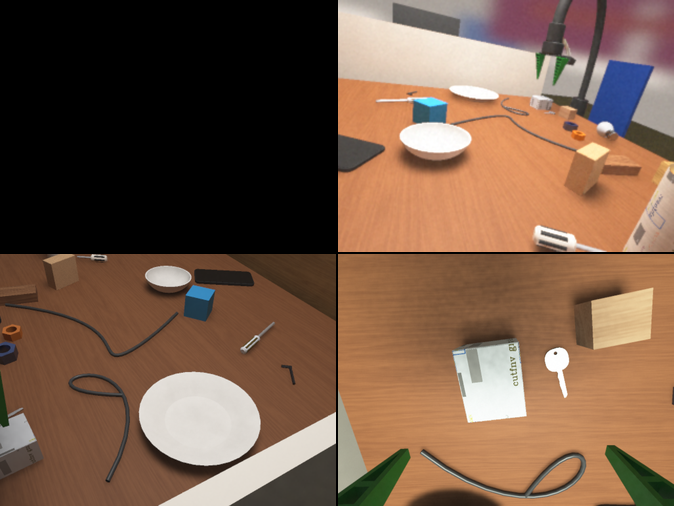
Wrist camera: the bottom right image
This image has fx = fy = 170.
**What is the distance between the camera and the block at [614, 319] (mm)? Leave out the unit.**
141

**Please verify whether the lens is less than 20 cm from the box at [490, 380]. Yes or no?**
Yes.

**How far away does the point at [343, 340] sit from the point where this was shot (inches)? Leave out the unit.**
7.3

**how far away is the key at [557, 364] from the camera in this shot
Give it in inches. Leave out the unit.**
7.4

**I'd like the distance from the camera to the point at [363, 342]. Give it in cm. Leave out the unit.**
18.5

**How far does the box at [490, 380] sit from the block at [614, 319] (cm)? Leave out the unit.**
11.3

